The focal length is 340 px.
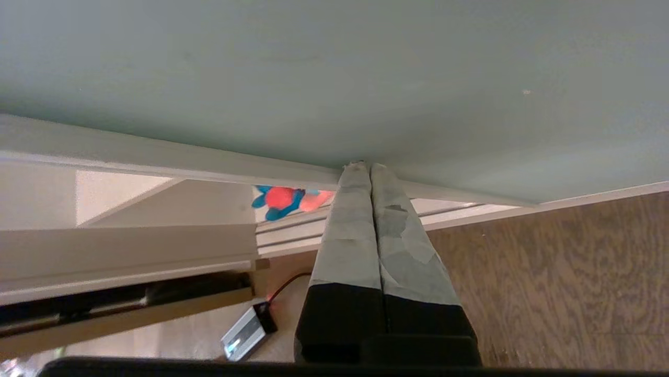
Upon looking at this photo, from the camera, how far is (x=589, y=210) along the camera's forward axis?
2.041 ft

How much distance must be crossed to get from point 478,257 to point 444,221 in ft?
0.381

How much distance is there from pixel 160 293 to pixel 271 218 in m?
0.419

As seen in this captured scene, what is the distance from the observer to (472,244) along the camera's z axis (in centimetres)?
73.7

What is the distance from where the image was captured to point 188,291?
1006 millimetres

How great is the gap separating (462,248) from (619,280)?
0.893 feet

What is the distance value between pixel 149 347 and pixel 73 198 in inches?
47.83

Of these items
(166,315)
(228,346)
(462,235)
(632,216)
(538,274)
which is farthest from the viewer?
(228,346)

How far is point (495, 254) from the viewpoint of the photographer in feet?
2.327

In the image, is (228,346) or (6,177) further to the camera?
(228,346)

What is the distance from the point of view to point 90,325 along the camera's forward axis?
29.61 inches

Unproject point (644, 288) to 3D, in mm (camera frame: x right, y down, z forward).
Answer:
(521, 170, 571)

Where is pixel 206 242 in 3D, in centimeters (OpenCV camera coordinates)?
(-35.4, 14.4, 89.7)

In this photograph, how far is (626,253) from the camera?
587 millimetres

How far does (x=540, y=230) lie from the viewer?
666 millimetres

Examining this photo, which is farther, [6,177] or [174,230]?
[174,230]

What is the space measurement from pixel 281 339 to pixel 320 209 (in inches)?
18.05

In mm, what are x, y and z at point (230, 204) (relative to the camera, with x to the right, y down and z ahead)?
(-309, 46, 958)

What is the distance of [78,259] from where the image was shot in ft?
2.181

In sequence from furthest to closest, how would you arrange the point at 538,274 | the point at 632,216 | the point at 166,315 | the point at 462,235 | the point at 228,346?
the point at 228,346, the point at 166,315, the point at 462,235, the point at 538,274, the point at 632,216

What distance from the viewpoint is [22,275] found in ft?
1.958

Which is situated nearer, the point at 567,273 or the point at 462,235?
the point at 567,273
